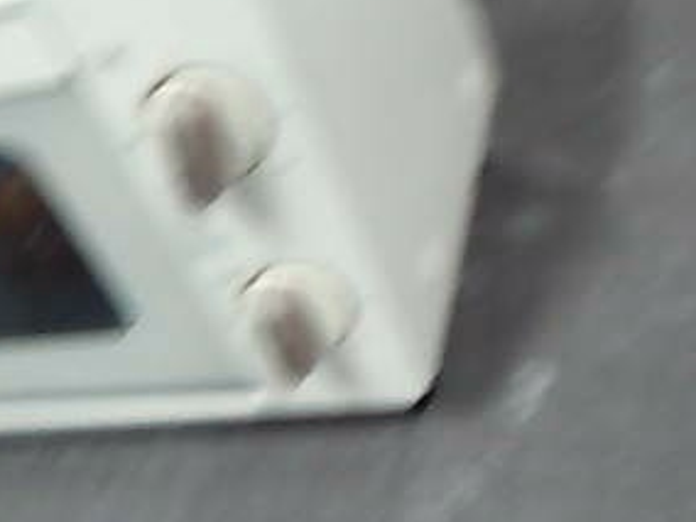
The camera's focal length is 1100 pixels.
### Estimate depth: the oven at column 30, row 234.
Looks like 37.6 centimetres.

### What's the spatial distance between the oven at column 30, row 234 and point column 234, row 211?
Approximately 8.0 centimetres.

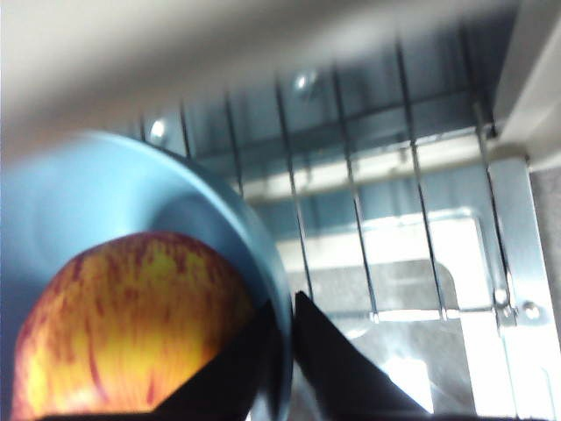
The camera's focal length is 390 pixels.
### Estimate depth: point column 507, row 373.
Looks like 19.0 centimetres.

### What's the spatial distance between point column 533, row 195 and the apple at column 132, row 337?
Approximately 18.1 centimetres.

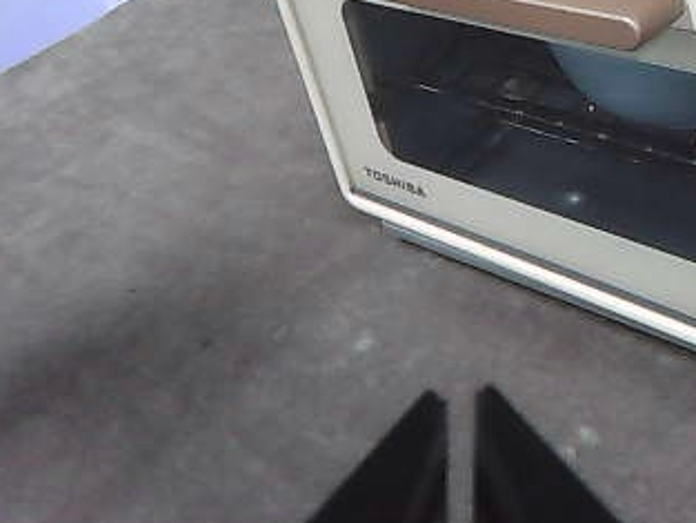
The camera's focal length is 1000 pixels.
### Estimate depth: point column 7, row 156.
Looks like 73.3 centimetres.

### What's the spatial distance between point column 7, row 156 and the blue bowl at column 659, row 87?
Approximately 52.4 centimetres.

